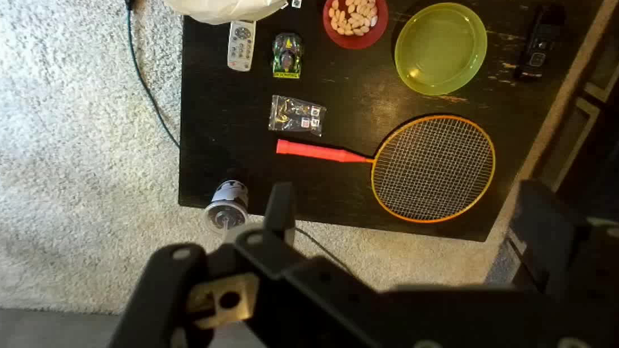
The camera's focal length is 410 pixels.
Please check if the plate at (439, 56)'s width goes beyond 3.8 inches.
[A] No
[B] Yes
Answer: [B] Yes
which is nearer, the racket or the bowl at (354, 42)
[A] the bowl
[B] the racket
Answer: [A] the bowl
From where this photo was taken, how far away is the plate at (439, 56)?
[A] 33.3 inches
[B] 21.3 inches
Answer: [A] 33.3 inches
